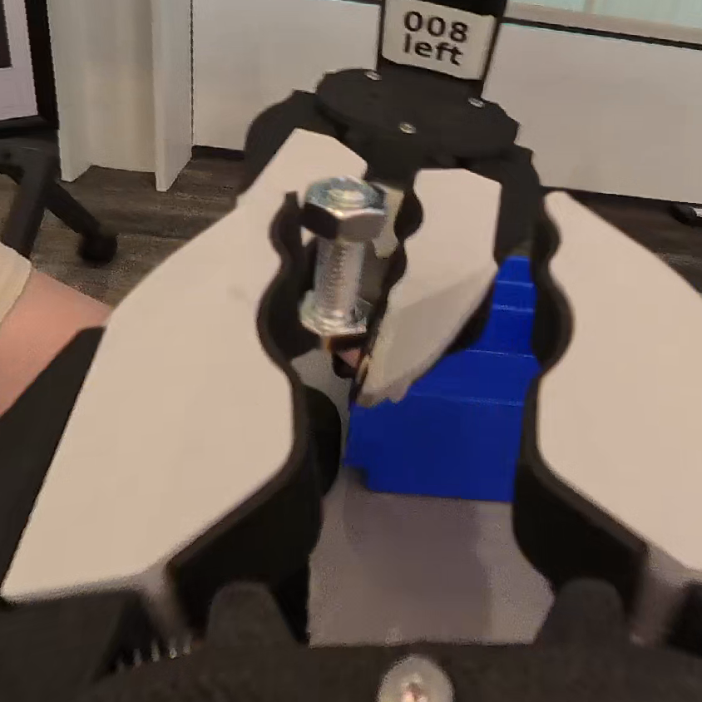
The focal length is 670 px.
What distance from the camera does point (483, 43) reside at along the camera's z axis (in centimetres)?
22.3

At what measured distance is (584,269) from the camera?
101 millimetres

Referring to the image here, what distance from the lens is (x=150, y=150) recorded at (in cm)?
276.8

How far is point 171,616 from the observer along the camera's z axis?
0.072 meters

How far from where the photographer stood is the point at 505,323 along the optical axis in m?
0.625

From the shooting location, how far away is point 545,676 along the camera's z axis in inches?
2.19

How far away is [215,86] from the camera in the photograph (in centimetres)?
280.7

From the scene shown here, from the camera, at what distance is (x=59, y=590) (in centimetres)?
7.0

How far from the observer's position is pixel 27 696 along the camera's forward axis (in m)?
0.063
